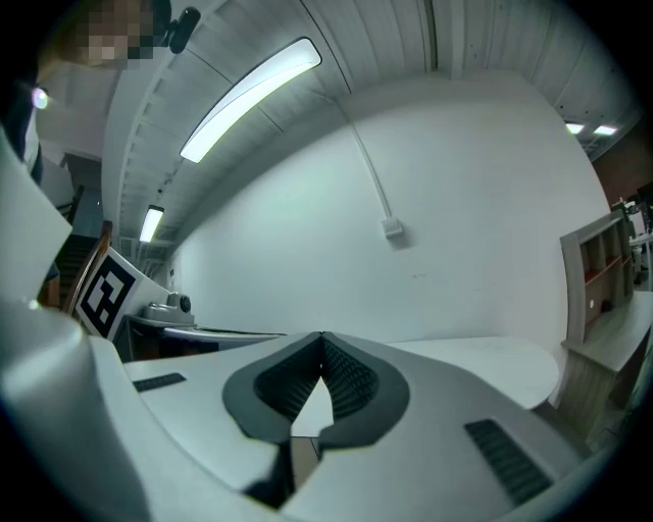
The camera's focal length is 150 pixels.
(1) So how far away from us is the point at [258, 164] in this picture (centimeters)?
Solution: 124.0 cm
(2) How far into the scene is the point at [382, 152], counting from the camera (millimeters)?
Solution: 767 mm
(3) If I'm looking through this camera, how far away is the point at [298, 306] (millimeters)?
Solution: 936 mm
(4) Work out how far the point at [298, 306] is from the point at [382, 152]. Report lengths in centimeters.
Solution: 106.1 cm
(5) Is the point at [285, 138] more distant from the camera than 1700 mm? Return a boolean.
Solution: False
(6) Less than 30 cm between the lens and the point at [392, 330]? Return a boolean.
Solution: False
